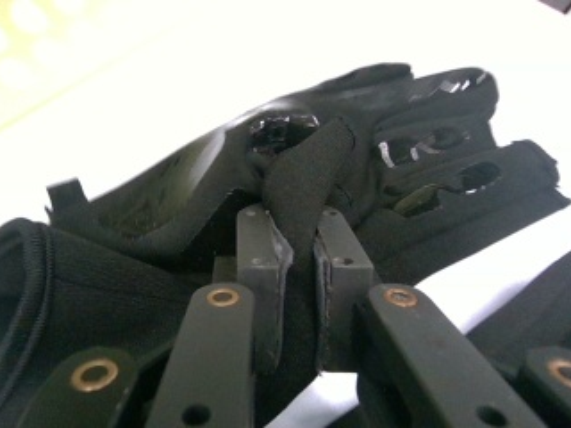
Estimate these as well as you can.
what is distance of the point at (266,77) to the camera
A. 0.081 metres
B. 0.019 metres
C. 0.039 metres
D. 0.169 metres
D
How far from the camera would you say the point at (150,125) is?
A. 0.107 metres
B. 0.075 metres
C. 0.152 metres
C
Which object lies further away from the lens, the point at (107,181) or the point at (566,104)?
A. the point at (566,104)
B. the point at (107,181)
A
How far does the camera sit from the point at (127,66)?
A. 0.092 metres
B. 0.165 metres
B
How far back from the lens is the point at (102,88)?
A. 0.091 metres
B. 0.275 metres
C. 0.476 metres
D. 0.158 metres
D
